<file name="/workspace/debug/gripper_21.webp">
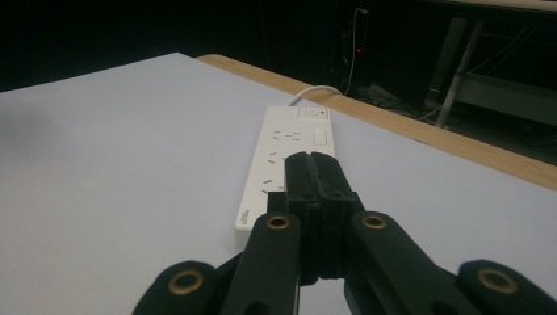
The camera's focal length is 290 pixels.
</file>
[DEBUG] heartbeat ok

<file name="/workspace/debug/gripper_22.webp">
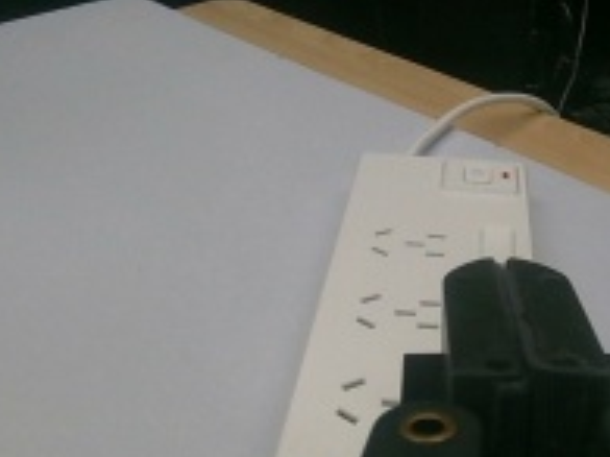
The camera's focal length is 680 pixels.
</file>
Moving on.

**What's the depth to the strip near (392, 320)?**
9.9 in

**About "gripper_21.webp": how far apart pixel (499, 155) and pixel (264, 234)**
17.0 in

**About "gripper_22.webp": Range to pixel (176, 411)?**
10.0 in

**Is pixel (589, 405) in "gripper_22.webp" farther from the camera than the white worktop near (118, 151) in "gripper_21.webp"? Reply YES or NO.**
NO

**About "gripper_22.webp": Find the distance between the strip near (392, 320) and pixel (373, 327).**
0.3 in

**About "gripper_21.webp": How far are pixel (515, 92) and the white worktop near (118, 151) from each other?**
68.3 in

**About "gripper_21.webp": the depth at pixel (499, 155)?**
14.9 in

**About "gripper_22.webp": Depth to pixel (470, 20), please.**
62.1 in

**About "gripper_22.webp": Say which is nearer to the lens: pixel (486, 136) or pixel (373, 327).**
pixel (373, 327)

